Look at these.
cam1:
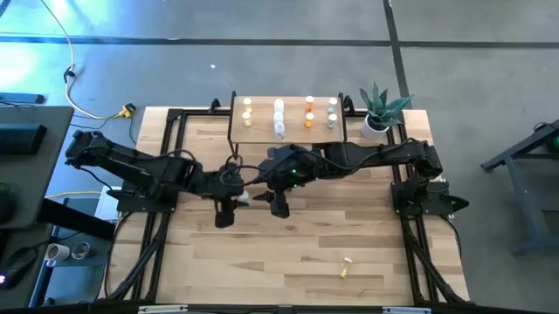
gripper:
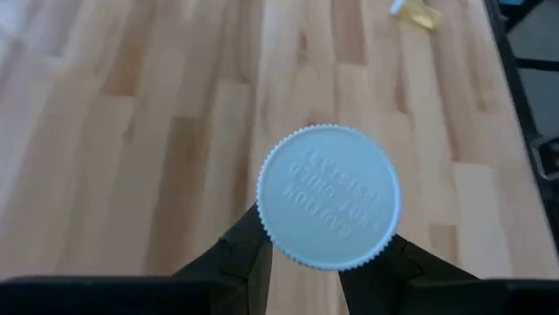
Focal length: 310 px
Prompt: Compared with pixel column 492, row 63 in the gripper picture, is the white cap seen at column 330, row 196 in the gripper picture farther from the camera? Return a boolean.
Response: False

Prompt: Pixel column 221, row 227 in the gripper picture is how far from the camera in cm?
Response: 28.9

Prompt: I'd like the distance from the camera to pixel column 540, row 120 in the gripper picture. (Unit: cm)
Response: 37.1

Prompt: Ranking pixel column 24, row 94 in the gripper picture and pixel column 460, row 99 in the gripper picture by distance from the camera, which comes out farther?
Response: pixel column 460, row 99 in the gripper picture

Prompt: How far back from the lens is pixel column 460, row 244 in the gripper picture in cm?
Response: 30.4

